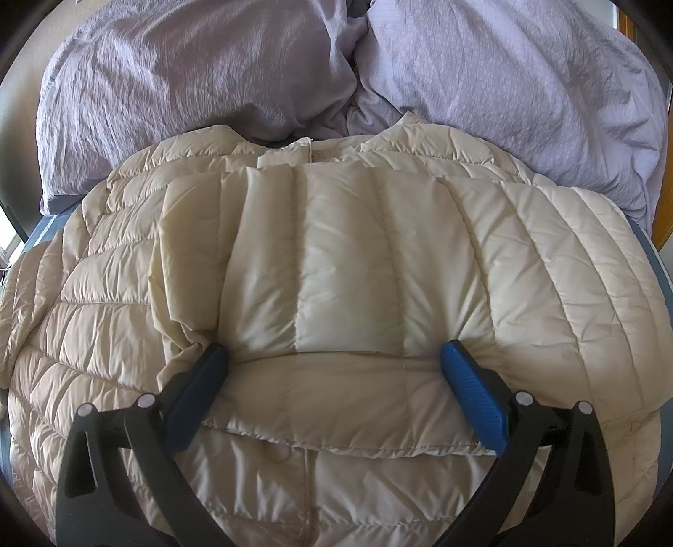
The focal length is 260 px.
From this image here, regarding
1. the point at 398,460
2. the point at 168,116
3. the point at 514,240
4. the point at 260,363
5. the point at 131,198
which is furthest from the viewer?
the point at 168,116

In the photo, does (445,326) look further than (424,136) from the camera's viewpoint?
No

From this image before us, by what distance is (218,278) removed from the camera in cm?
10.5

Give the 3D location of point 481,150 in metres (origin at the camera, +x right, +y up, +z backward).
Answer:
(0.128, 0.109, -0.183)

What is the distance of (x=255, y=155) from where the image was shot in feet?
0.580

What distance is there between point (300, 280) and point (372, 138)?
148mm

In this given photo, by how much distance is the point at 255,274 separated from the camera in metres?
0.101

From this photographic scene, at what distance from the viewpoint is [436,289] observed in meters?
0.110

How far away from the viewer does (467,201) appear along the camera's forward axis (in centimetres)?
13.3

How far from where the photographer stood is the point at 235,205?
0.370 feet

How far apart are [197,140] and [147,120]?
0.271 ft

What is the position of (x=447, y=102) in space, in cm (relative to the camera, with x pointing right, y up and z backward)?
(10.3, 16.0, -18.7)

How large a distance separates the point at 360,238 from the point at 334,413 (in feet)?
0.236

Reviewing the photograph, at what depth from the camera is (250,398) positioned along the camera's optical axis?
89 mm

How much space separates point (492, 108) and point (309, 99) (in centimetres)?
17.9

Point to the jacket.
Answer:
(105,337)

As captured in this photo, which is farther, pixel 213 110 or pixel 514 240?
pixel 213 110

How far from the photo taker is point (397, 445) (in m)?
0.078
